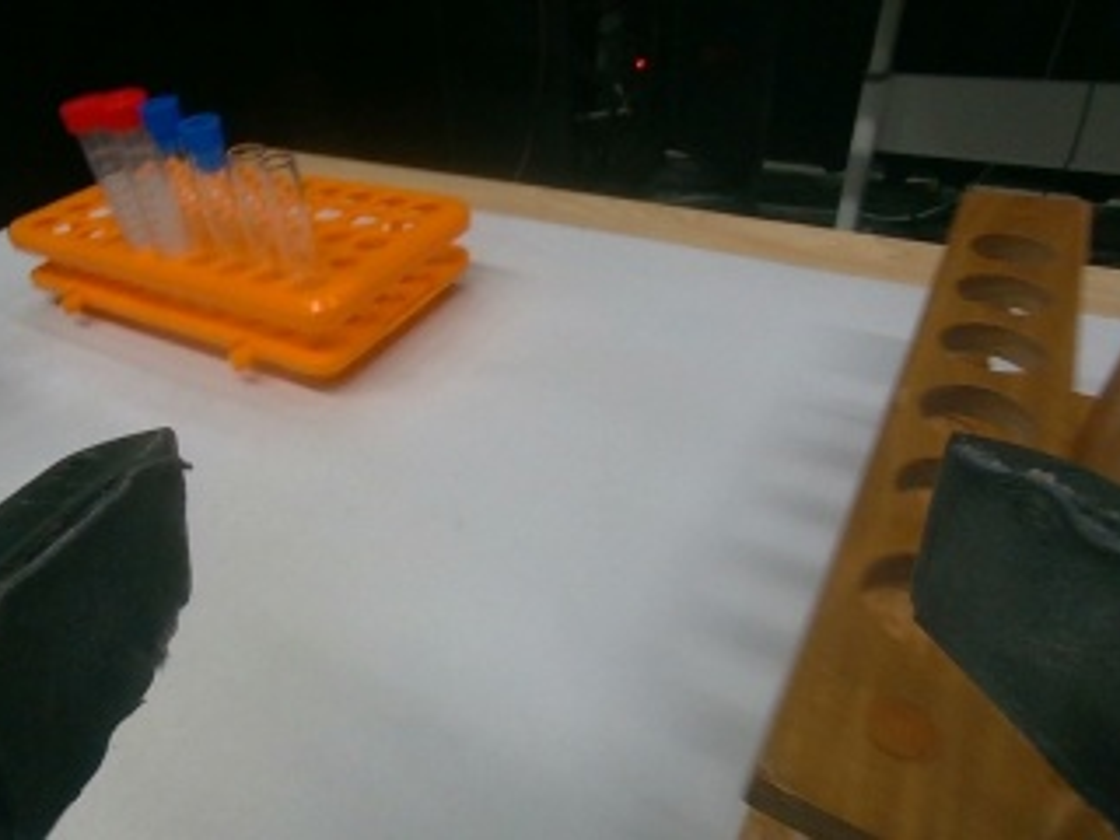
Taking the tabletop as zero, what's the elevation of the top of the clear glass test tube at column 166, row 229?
approx. 0.121 m

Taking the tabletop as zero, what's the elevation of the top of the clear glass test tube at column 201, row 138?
approx. 0.114 m

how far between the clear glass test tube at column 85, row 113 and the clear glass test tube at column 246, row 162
approx. 0.083 m

